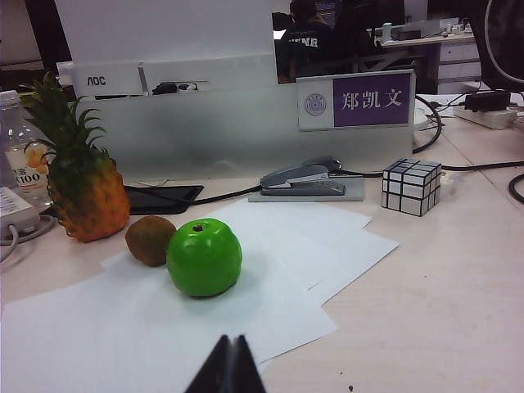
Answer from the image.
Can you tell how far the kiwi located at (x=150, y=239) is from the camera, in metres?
0.440 m
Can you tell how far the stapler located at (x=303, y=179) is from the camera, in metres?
0.591 m
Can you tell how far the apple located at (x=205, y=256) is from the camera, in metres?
0.365 m
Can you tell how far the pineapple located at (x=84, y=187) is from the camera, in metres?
0.496 m
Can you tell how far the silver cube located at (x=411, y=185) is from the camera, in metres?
0.492 m
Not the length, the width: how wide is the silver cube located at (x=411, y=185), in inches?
3.1 in
